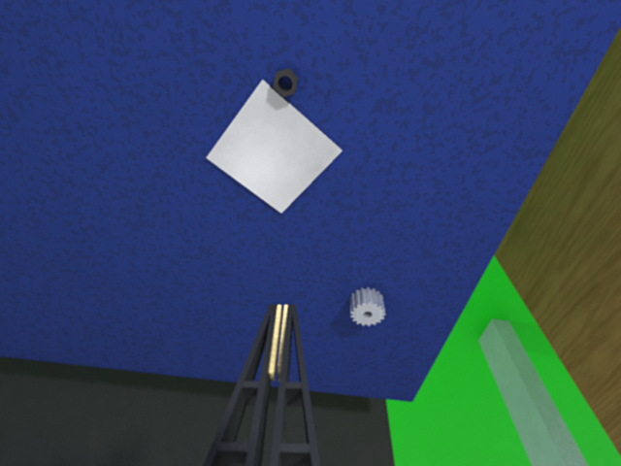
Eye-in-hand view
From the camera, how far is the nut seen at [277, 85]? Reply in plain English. The nut seen at [277, 85] lies at roughly 23.7 cm from the camera.
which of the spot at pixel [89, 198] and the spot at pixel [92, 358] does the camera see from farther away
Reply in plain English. Of the spot at pixel [89, 198] and the spot at pixel [92, 358], the more distant from the viewpoint is the spot at pixel [92, 358].
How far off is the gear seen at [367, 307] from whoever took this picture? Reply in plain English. Measured from the camera, the gear seen at [367, 307] is 34.3 cm away.
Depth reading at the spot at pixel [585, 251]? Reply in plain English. Looking through the camera, the spot at pixel [585, 251] is about 56.3 cm away.
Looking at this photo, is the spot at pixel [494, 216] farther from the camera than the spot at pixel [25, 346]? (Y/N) N
